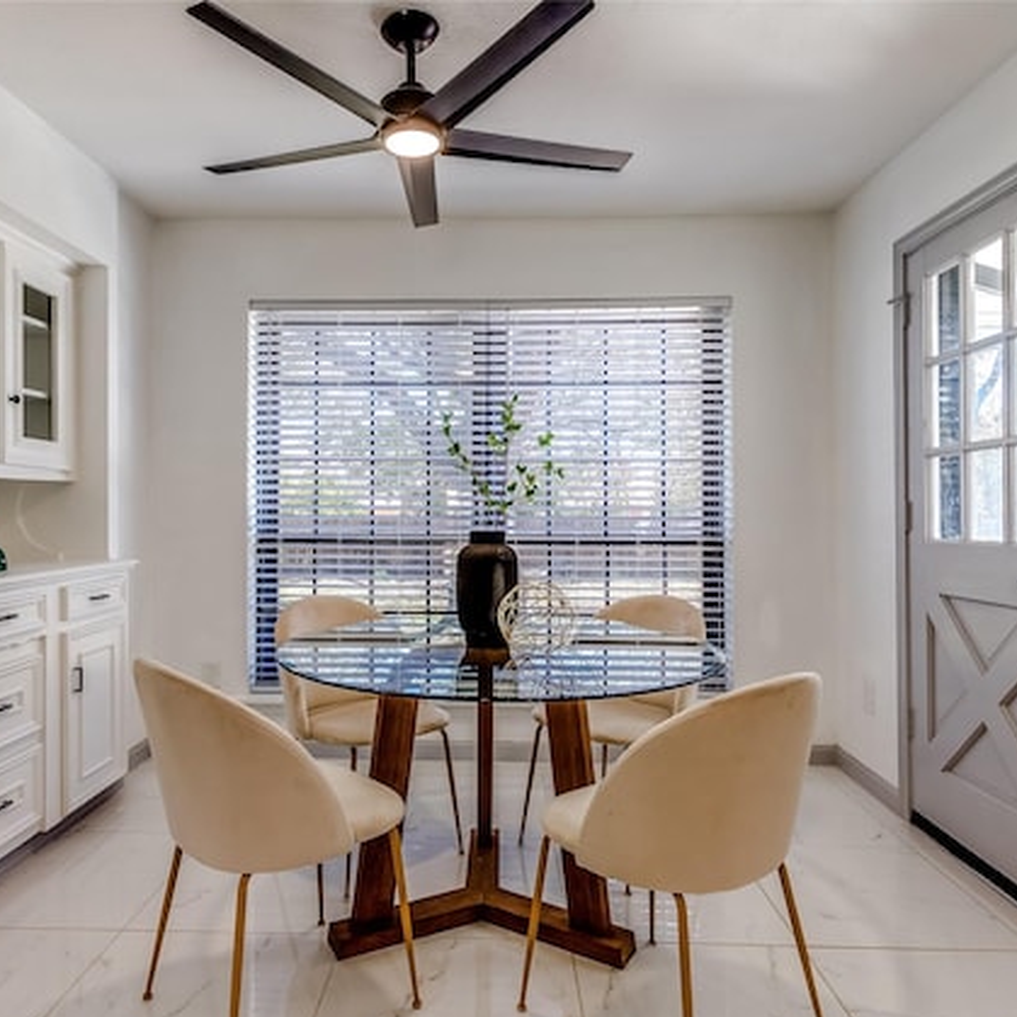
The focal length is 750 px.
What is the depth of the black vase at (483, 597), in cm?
225.4
